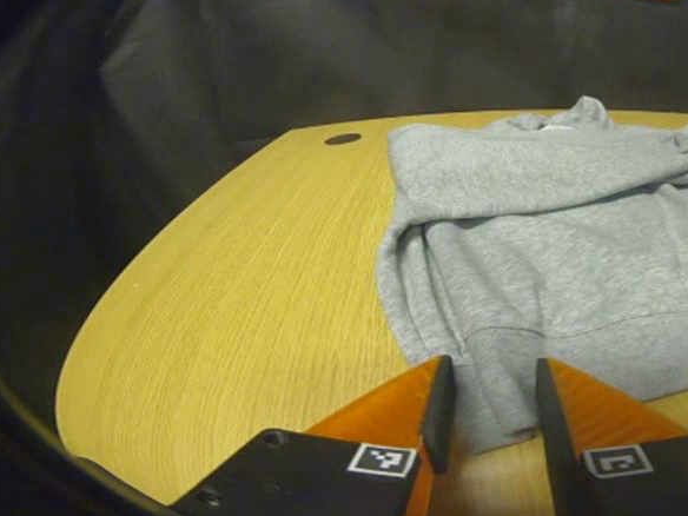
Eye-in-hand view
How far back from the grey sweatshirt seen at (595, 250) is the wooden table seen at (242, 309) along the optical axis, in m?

It's 0.059m deeper.

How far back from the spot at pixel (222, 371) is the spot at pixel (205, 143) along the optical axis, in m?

It's 0.494m deeper.

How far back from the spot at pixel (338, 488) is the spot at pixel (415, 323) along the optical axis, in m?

It's 0.108m deeper.

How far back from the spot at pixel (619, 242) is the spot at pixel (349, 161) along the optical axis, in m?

It's 0.264m deeper.

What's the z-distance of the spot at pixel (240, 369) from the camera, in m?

The spot at pixel (240, 369) sits about 0.184m away.

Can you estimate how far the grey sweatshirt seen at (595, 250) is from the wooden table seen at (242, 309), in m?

It comes to 0.210m.

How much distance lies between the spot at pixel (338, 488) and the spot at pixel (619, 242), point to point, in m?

Estimated: 0.199m.

